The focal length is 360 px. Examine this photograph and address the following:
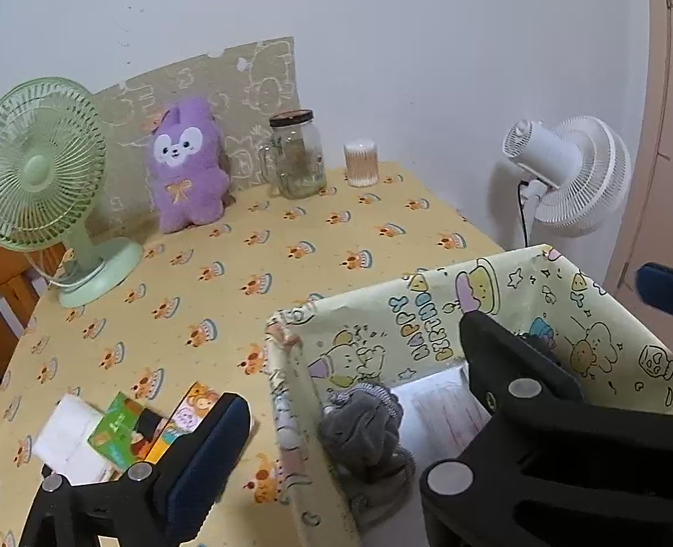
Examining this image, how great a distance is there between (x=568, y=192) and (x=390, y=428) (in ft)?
2.17

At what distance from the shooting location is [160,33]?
46.9cm

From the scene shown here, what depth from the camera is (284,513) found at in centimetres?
18.9

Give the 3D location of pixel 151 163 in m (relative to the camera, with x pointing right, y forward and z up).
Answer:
(-0.324, 0.538, 0.190)

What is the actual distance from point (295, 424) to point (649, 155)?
1.25m

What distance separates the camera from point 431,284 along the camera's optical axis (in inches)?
8.12

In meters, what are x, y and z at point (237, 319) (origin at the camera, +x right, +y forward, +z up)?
(-0.103, 0.355, -0.046)

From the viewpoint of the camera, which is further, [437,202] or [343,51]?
[343,51]

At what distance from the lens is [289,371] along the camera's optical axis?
174 millimetres

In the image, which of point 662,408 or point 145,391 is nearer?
point 662,408

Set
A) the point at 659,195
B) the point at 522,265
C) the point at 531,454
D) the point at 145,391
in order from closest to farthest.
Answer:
the point at 531,454, the point at 522,265, the point at 145,391, the point at 659,195

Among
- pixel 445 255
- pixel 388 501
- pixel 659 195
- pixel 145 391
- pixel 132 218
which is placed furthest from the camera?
pixel 659 195

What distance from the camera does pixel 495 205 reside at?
844 millimetres

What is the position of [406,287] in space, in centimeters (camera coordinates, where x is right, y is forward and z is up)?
(4.0, 20.3, -0.8)

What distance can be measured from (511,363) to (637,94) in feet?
4.16

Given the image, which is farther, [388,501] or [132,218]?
[132,218]

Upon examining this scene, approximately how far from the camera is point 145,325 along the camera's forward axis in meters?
0.37

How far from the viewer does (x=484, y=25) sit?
584 millimetres

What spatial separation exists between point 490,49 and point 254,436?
2.676ft

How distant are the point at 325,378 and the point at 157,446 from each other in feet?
0.40

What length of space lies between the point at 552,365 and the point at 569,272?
6.33 inches

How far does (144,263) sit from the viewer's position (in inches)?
19.60

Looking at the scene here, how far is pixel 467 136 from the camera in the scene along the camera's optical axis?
725 millimetres
